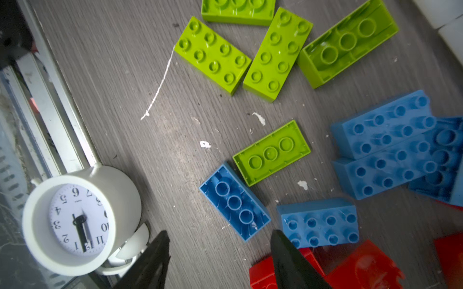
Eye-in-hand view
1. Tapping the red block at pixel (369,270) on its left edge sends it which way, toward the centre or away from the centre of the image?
away from the centre
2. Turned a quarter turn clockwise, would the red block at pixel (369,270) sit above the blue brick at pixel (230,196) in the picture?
no
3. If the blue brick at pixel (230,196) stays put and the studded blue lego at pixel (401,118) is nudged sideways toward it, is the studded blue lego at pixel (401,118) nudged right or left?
left
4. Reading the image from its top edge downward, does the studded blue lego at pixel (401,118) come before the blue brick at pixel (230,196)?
yes
